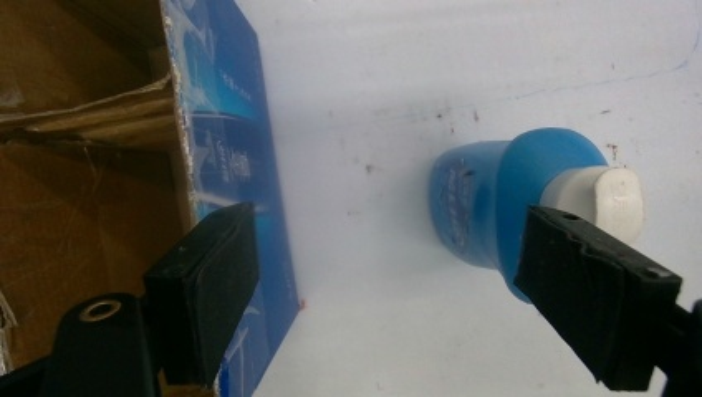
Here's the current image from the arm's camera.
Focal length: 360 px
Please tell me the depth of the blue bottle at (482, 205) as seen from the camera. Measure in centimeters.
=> 18 centimeters
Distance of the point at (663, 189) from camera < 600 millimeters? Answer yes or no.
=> Yes
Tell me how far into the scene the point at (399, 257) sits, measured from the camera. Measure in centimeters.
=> 32 centimeters
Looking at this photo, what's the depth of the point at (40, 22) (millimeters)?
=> 203 millimeters
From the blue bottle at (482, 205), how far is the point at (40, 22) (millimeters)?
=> 264 millimeters
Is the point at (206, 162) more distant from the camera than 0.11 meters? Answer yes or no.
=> Yes
